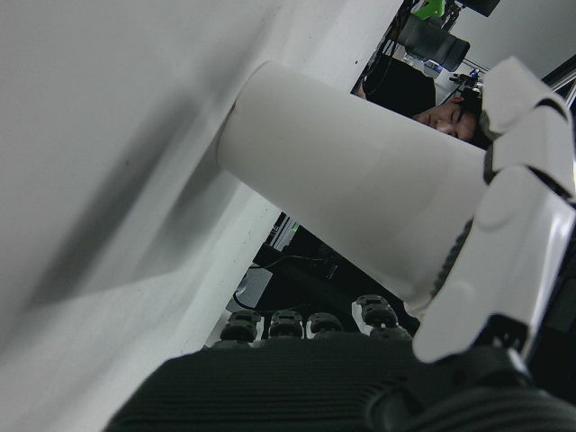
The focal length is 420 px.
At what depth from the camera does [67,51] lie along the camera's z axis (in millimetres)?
74

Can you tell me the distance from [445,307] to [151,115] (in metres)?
0.087

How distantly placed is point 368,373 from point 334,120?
85 millimetres

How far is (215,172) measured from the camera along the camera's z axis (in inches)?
7.50

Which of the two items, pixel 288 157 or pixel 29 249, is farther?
pixel 288 157

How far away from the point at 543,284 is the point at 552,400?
0.066 feet

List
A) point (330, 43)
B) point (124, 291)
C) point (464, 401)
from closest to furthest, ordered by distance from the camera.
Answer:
point (464, 401)
point (124, 291)
point (330, 43)

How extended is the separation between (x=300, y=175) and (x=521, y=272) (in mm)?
83

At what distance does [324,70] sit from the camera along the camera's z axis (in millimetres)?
299

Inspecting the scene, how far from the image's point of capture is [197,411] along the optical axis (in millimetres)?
78

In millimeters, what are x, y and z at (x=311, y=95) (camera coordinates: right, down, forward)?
(8, -46, 155)

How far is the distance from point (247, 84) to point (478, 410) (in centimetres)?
13.8

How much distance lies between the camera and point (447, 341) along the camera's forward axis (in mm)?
79

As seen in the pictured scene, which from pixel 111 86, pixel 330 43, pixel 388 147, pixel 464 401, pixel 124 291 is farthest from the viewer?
pixel 330 43

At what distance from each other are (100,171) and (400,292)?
0.099m

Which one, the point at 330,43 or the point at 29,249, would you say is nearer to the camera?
the point at 29,249

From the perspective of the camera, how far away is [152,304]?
209 mm

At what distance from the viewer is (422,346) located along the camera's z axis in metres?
0.083

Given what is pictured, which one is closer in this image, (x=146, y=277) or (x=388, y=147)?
(x=388, y=147)

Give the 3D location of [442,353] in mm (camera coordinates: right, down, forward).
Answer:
(29, 25, 79)

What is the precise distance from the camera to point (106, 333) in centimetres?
17.0

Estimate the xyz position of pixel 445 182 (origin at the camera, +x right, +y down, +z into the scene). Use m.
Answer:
(0.047, -0.011, 0.126)

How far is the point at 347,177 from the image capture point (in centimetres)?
13.4
